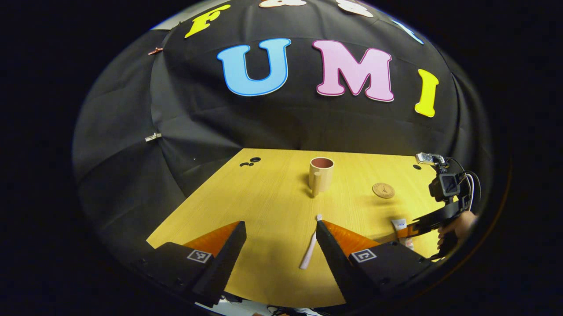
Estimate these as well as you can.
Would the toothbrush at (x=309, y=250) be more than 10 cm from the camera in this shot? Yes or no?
Yes.

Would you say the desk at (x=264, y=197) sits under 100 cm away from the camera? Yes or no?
Yes.

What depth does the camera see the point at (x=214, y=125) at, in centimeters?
The point at (x=214, y=125) sits about 63.6 cm away.

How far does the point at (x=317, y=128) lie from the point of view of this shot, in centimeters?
59.6 cm from the camera.

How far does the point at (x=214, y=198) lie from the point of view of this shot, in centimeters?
The point at (x=214, y=198) sits about 42.5 cm away.

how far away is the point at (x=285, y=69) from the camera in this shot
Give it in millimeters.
436 mm, roughly.

